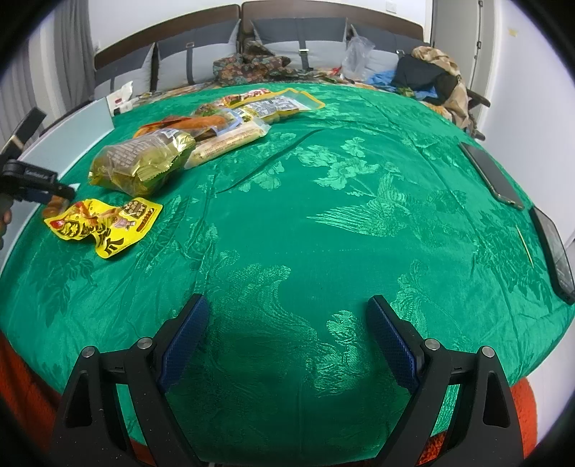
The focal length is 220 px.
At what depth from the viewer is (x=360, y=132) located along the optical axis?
0.268 m

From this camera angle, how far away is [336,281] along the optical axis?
0.419 feet

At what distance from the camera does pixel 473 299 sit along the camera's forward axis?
0.111 meters

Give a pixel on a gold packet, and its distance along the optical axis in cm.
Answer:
(139, 165), 16.0 cm

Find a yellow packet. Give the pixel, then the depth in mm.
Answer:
(104, 225), 148 mm

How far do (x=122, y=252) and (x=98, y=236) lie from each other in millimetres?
32

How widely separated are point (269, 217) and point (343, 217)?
54mm

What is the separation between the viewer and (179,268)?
5.32 inches

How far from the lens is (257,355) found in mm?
101

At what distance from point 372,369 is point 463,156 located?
1.169 feet

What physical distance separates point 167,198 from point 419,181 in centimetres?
24.7

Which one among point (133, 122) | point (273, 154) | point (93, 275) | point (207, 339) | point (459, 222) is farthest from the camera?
point (133, 122)

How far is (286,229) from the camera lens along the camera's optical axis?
6.09 inches

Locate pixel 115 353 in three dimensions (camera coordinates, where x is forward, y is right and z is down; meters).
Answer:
(0.061, -0.067, 0.044)

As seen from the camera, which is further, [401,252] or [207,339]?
[401,252]

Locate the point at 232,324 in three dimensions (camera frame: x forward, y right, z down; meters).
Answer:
(0.112, -0.028, 0.044)

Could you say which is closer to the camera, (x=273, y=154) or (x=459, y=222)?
(x=459, y=222)

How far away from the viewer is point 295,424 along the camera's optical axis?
0.078 metres

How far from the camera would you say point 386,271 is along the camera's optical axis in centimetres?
13.1
